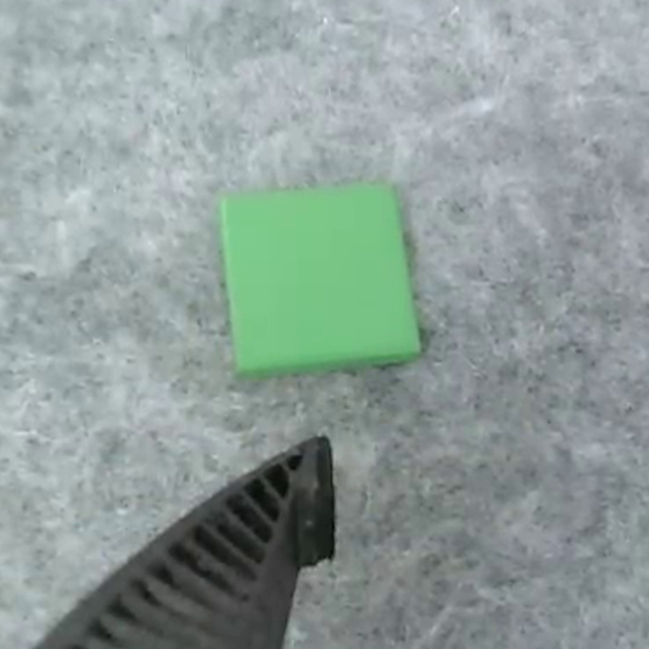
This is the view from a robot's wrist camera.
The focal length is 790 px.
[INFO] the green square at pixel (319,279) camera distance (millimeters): 156
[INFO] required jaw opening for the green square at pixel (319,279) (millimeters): 37
